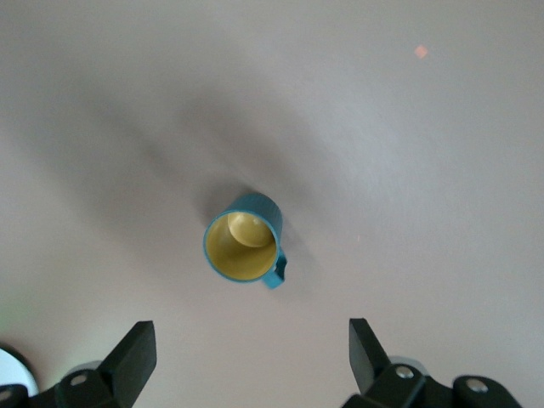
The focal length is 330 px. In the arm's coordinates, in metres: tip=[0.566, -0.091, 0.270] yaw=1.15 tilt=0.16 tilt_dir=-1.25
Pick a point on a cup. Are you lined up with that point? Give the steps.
Cup: pixel (242, 237)
Spot straight below the gripper: (288, 204)
Gap right in the picture ≈ -0.060 m
Gap up in the picture ≈ -0.044 m
Picture right, in the arm's axes = (cos(yaw), sin(yaw)) = (cos(1.15), sin(1.15)) = (0.408, 0.913)
Picture up, in the arm's axes = (-sin(yaw), cos(yaw)) = (-0.913, 0.408)
Move = gap right × picture right + gap up × picture up = -0.060 × (0.408, 0.913) + (-0.044) × (-0.913, 0.408) = (0.016, -0.073) m
New position = tip + move = (0.566, -0.091) + (0.016, -0.073) = (0.582, -0.164) m
Distance to move = √(0.016² + (-0.073)²) = 0.075 m
Lined up (within 0.02 m)? 0.075 ≥ 0.02, so no
